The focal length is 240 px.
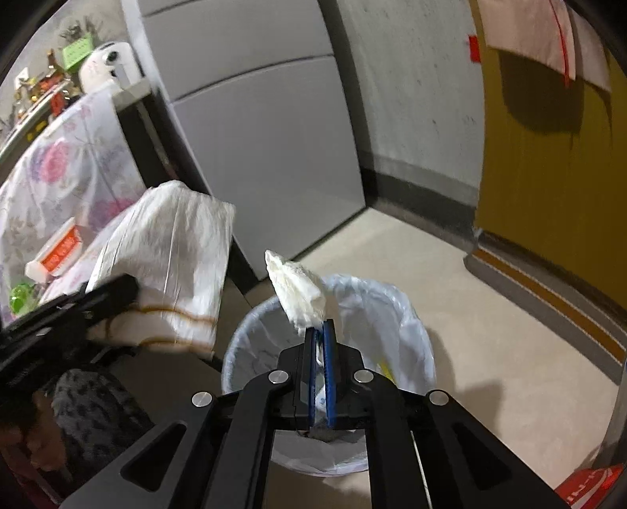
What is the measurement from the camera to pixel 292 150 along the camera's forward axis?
65.7cm

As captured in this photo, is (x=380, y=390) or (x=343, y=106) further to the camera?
(x=343, y=106)

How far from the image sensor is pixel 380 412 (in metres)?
0.06

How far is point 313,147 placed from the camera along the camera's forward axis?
0.69m

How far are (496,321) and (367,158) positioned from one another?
0.74m

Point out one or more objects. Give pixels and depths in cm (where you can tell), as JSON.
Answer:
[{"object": "shelf", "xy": [47, 97]}, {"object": "pale floor", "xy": [490, 354], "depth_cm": 44.1}, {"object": "white appliance", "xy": [111, 61]}]

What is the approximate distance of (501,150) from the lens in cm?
42.2

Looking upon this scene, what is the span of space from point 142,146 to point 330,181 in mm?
611

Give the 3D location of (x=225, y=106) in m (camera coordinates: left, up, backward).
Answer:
(0.212, 0.361, -0.484)

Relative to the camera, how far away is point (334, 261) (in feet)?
2.65

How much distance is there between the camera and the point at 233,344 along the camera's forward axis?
1.048ft

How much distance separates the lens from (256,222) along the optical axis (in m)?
0.69

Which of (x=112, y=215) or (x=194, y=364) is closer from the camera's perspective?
(x=112, y=215)

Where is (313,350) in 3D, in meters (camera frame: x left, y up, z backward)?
(0.000, -0.039, -0.093)

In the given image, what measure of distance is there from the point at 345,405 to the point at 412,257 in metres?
0.73

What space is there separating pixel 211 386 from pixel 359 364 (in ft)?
2.09

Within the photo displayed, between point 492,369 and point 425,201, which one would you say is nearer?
point 492,369

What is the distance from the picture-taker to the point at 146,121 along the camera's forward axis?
0.49 m
